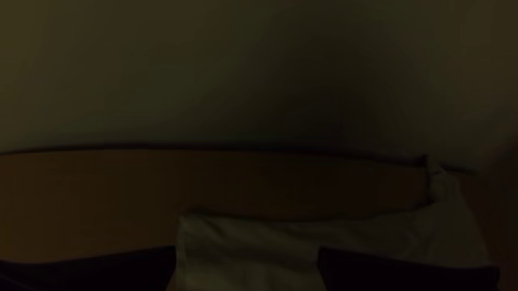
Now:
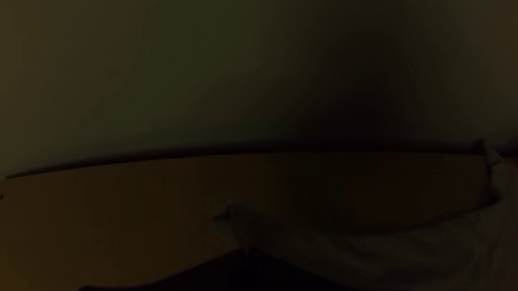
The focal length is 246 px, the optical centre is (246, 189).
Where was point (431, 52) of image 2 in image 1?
[371, 78]
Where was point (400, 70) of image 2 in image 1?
[342, 92]
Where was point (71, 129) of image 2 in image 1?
[74, 115]
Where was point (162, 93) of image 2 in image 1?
[157, 95]
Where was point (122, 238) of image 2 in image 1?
[110, 209]
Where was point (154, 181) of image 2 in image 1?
[139, 166]
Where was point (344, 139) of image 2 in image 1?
[294, 145]
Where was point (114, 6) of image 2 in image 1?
[137, 22]
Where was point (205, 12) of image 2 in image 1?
[202, 39]
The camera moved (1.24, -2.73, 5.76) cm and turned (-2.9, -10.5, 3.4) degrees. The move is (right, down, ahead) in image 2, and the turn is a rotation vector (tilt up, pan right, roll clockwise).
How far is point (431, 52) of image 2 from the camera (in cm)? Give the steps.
Same point in image 1: (371, 78)
Lens distortion: too large to triangulate
Depth by eye ≈ 14.4 cm
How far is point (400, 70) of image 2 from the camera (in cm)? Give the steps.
Same point in image 1: (342, 92)
Lens distortion: too large to triangulate
Depth by eye ≈ 17.0 cm
